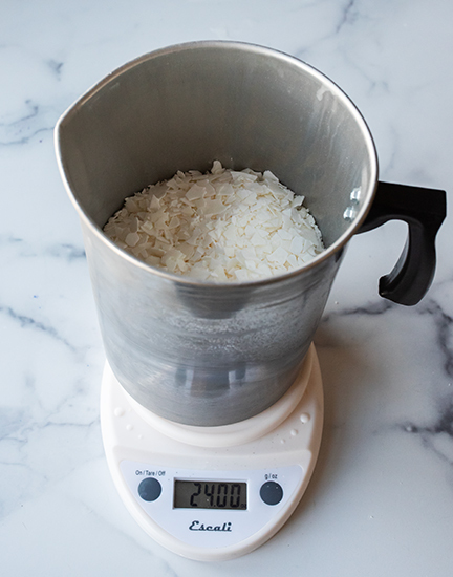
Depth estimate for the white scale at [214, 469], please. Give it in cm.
61.0 cm
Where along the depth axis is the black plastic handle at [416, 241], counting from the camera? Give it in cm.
53.1 cm
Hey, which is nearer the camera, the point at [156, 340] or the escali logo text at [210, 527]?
the point at [156, 340]
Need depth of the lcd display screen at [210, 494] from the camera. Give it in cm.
60.6 cm
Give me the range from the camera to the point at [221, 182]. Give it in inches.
25.0 in
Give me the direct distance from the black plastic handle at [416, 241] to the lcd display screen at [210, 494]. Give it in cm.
21.8 cm
